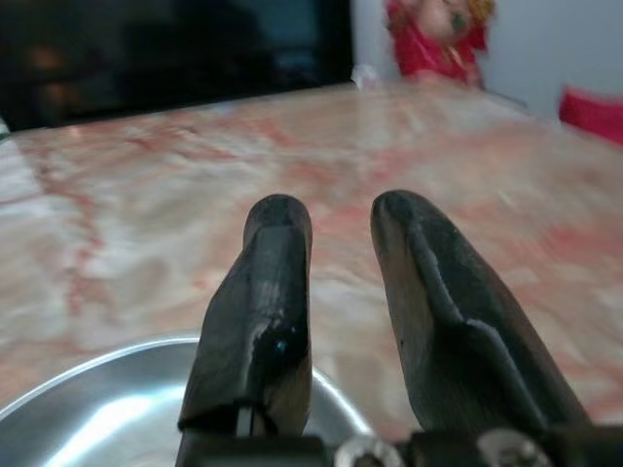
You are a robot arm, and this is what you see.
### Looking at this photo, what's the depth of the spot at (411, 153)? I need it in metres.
around 0.490 metres

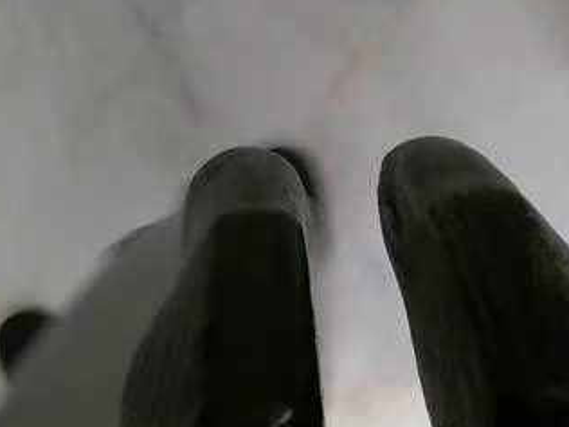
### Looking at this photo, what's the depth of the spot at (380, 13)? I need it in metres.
around 0.603 metres

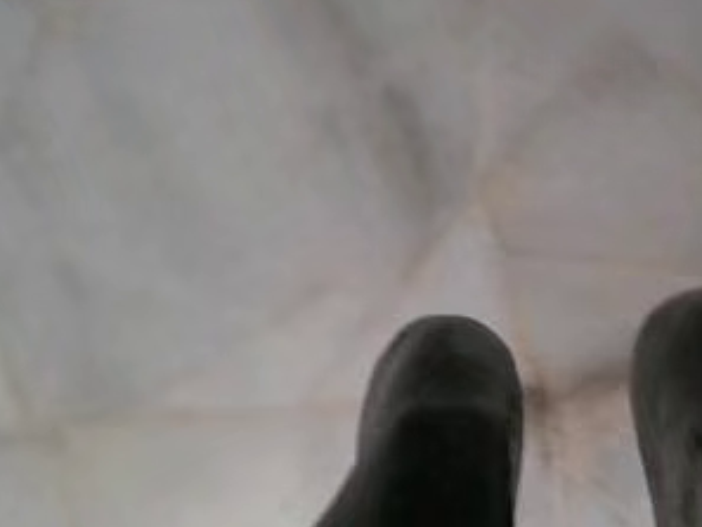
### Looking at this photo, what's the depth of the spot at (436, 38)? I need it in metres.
around 0.634 metres

